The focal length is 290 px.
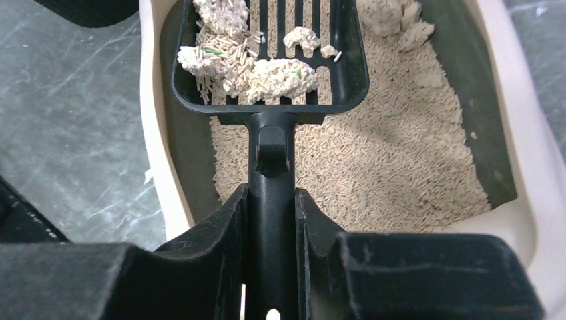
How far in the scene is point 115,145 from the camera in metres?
0.34

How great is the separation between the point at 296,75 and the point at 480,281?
0.15 m

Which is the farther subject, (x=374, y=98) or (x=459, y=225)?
(x=374, y=98)

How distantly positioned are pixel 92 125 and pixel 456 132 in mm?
400

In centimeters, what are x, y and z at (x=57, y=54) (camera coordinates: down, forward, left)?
(-14.1, 38.6, 31.1)

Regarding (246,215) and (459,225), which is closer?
(246,215)

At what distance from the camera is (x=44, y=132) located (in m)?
0.36

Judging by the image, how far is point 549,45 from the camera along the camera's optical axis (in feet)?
0.86

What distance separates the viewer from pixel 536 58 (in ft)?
0.86

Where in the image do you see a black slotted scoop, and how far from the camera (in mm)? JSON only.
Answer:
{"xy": [271, 126], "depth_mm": 128}

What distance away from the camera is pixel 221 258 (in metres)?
0.08

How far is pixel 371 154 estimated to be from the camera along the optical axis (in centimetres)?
26.2

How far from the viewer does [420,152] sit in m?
0.25

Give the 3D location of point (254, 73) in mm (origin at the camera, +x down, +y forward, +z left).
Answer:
(-50, 169, 20)

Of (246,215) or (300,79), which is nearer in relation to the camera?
(246,215)

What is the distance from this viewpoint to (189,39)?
16.3 centimetres

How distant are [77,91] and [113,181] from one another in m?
0.14

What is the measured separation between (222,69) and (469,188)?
0.22 m
